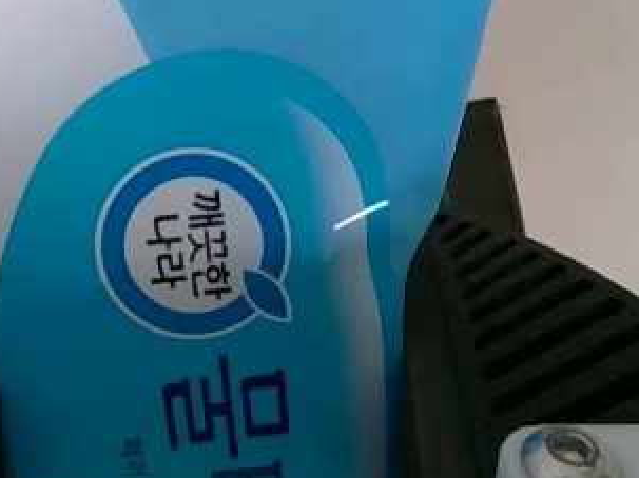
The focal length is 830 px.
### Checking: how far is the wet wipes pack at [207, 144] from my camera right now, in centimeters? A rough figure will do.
Approx. 9 cm.

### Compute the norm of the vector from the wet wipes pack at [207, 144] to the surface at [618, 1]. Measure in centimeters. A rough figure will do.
Approx. 23 cm.

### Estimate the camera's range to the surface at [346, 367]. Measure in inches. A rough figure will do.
Approx. 4 in.

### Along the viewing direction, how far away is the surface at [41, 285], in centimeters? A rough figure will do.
Approx. 9 cm.

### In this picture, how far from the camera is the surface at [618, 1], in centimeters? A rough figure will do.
Approx. 27 cm.

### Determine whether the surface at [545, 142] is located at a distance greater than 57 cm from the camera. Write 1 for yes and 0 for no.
0

